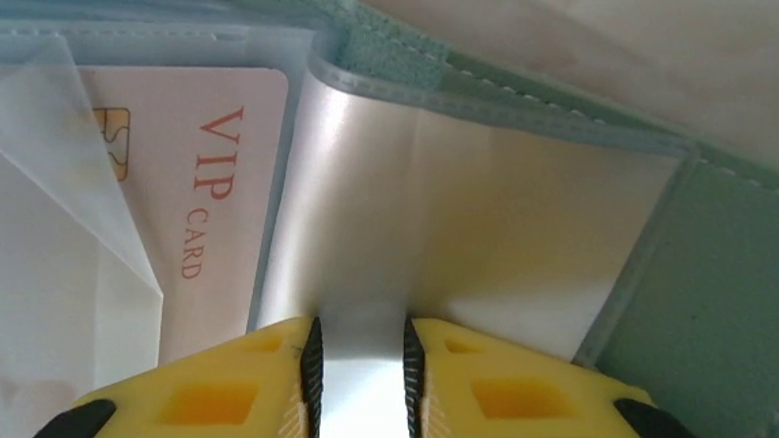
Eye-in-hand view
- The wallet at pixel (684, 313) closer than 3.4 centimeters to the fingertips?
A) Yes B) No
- B) No
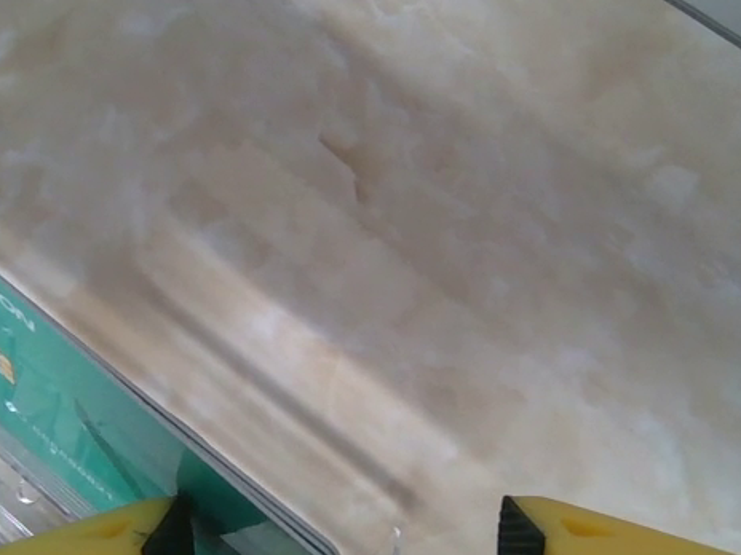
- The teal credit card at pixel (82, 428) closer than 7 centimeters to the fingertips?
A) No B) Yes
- B) Yes
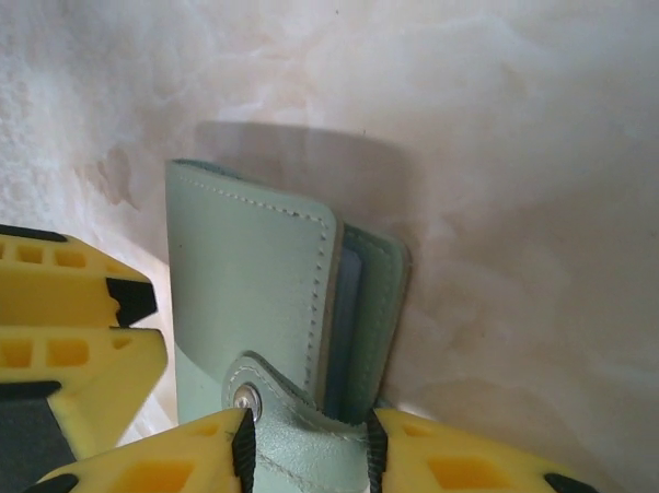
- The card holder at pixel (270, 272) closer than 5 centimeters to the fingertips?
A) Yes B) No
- A) Yes
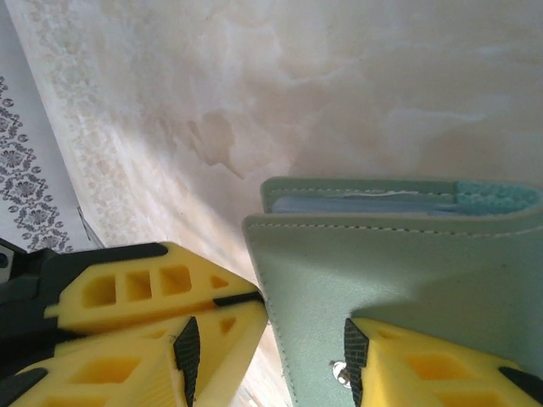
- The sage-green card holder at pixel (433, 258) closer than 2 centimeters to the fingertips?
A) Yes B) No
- B) No
